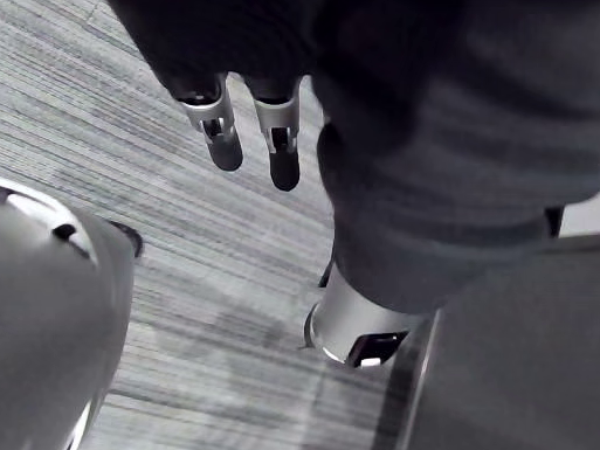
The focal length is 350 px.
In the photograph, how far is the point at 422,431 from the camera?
14.40 inches

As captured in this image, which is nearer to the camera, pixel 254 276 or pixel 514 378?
pixel 514 378

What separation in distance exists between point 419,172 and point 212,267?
544 millimetres

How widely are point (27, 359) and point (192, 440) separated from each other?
48.5 centimetres

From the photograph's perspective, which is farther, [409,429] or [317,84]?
[409,429]

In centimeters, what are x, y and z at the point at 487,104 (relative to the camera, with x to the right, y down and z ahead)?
(2.7, -1.8, 5.0)

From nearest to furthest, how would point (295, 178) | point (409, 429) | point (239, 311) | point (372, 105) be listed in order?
1. point (372, 105)
2. point (295, 178)
3. point (409, 429)
4. point (239, 311)

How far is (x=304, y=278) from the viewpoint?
624 millimetres

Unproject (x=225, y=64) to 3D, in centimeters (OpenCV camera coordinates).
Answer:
(-1.9, -4.1, 9.2)

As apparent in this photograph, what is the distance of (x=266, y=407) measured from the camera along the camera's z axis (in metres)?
0.58

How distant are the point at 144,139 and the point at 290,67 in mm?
541

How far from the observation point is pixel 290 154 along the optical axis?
191mm

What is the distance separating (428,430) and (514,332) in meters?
0.14

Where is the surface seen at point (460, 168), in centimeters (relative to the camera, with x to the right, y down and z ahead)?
(2.7, -0.9, 5.8)

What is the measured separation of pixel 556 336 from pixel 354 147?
0.31 meters

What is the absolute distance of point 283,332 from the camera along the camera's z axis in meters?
0.60

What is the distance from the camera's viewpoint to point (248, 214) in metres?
0.60

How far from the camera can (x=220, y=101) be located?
14.2 cm

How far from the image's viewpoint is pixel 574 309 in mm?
272

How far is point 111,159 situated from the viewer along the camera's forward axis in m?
0.55

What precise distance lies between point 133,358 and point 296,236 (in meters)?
0.31

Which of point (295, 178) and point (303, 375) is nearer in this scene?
point (295, 178)

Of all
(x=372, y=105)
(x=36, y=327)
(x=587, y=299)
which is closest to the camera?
(x=372, y=105)
